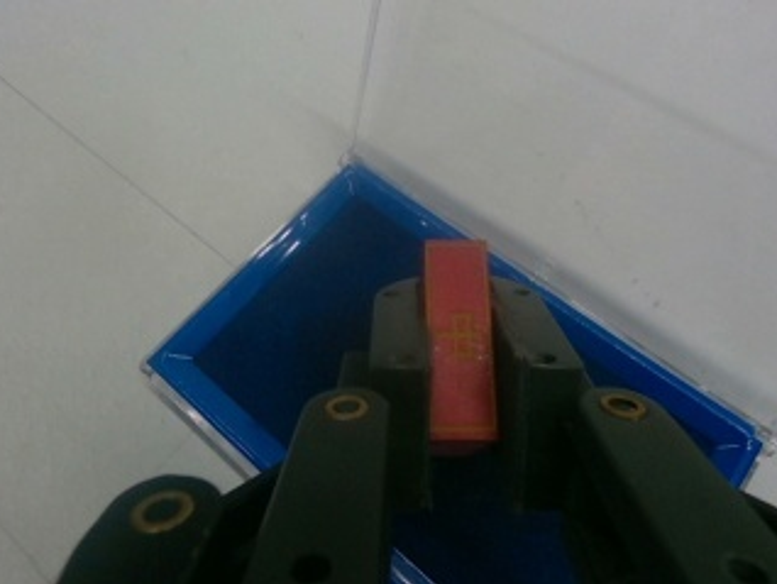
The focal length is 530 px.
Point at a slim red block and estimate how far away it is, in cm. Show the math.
Pixel: (458, 287)
Endpoints: (456, 239), (465, 452)
Size in the image = √((465 - 456)² + (452 - 239)²) = 213 px
True size ≈ 3.8 cm
Distance = focal length · true size / size in the image = 530 · 3.8 / 213 = 9.5 cm
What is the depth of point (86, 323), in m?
0.162
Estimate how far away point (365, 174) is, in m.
0.158
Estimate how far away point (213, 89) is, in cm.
19.9
